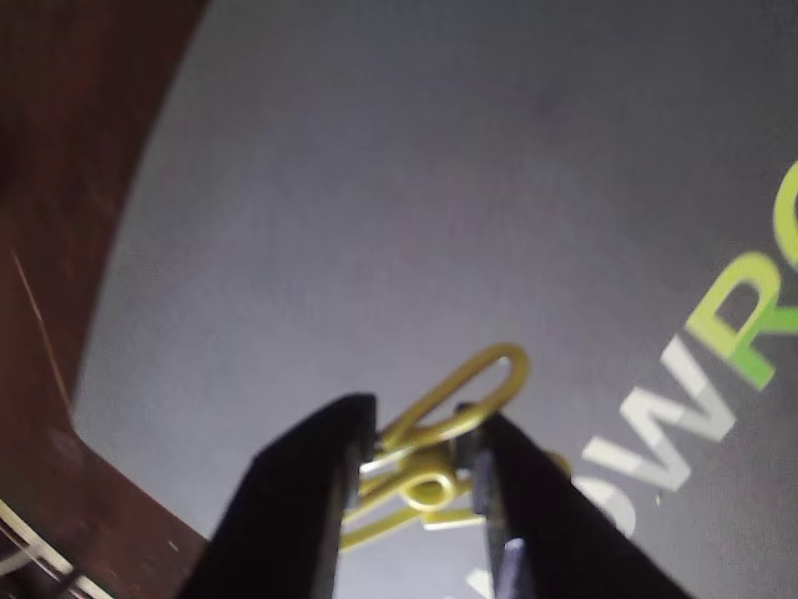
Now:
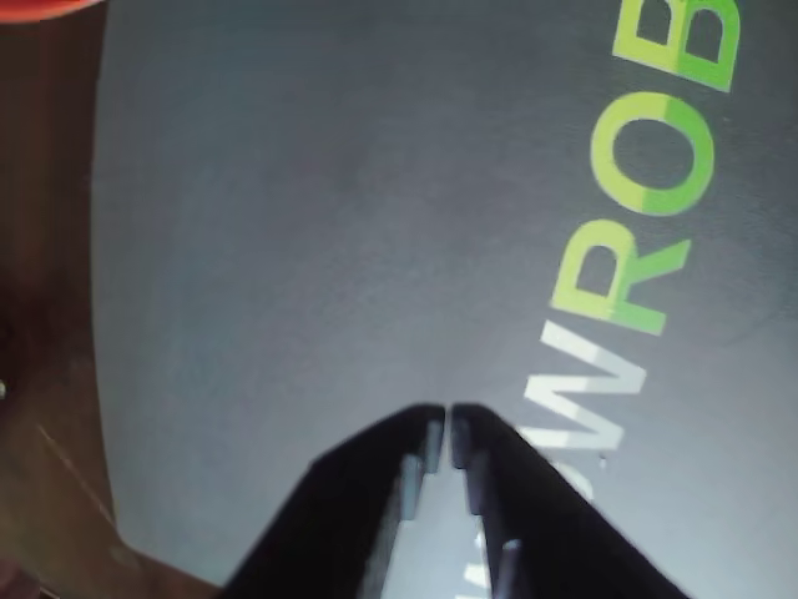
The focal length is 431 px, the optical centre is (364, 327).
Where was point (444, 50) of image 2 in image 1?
out of view
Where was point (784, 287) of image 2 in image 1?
out of view
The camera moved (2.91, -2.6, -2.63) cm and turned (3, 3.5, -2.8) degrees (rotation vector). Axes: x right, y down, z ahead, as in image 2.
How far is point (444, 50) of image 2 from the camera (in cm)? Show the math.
Match in image 1: out of view, so can't triangulate
Depth: about 15.6 cm
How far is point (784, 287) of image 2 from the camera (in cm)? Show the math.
Match in image 1: out of view, so can't triangulate
Depth: about 15.4 cm
